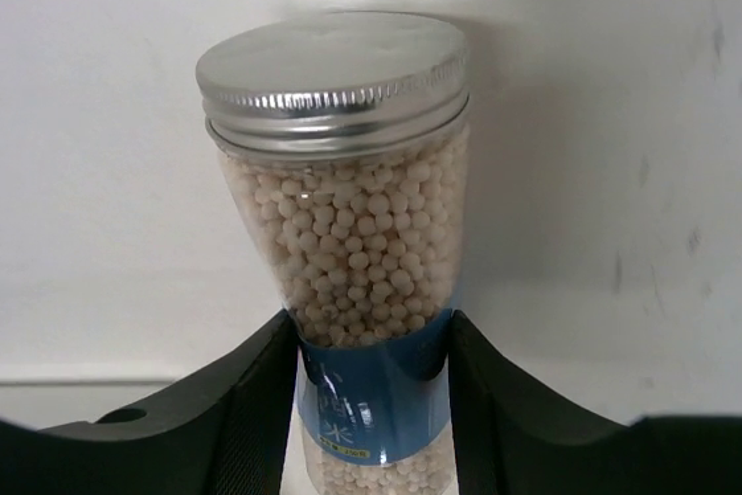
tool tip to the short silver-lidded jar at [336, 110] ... 7.1 centimetres
